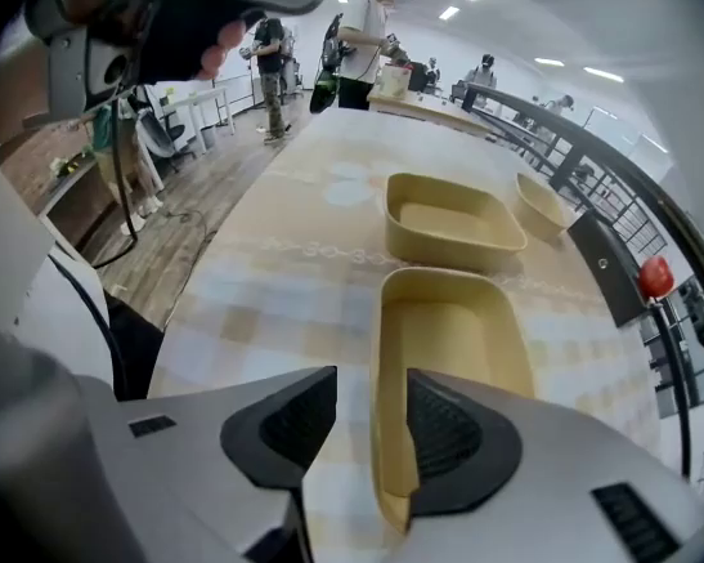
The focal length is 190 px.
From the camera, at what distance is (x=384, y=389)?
0.461 feet

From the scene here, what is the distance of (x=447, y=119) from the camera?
86.5cm

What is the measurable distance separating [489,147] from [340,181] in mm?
662

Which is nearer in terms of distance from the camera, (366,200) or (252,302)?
(252,302)

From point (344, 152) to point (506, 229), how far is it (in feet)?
1.078

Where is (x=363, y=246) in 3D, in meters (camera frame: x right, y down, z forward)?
(0.013, -0.039, 0.217)

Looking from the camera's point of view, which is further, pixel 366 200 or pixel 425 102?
pixel 425 102

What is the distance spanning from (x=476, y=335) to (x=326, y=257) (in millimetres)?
173

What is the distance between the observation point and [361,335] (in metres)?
0.163

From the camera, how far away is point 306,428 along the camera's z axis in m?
0.082

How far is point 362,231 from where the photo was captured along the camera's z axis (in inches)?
9.04

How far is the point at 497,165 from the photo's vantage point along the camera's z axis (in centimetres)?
42.2

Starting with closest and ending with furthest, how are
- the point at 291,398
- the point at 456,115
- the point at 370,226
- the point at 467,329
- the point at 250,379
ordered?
1. the point at 291,398
2. the point at 250,379
3. the point at 467,329
4. the point at 370,226
5. the point at 456,115

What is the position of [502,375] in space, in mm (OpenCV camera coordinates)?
(131, 86, 134)

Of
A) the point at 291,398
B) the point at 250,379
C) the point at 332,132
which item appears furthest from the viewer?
the point at 332,132

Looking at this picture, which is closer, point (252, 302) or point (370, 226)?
point (252, 302)

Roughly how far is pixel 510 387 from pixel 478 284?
9.4 centimetres

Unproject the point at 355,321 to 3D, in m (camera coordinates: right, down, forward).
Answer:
(0.003, 0.035, 0.170)

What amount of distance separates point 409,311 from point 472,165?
45.5 centimetres

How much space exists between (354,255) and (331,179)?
16.2 cm

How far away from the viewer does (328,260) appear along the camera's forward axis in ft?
0.669

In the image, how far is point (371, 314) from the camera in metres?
0.174

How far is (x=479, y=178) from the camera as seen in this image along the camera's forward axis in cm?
34.8
